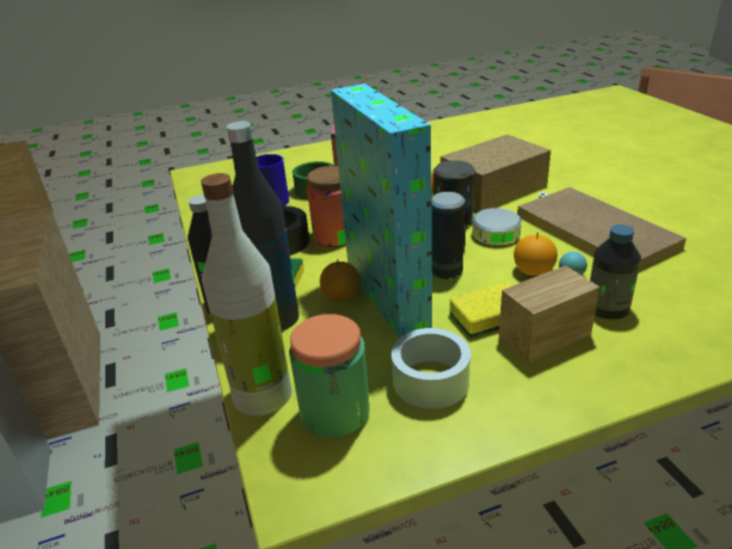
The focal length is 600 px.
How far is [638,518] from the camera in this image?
1.604 meters

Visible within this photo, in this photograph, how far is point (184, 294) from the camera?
2660 millimetres

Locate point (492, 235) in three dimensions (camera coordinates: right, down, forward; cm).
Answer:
(21.8, -6.7, 103.6)

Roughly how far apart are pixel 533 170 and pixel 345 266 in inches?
19.22

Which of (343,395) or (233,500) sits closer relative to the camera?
(343,395)

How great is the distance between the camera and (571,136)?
1.455 meters

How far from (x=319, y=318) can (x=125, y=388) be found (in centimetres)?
171.5

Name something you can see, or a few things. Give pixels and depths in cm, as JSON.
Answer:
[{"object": "box", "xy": [504, 170], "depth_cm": 114.0}, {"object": "jar", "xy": [326, 207], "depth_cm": 103.5}]

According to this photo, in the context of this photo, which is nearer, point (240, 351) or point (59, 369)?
point (240, 351)

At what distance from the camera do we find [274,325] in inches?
27.53

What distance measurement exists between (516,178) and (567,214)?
0.445 feet

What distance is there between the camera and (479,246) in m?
1.053

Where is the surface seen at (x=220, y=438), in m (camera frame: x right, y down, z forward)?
(-0.469, 0.528, 1.939)

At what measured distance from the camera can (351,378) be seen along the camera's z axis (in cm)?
66.6

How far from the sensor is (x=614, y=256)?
2.672ft

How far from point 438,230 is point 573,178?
48.3 cm

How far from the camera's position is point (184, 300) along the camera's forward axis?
262.1cm
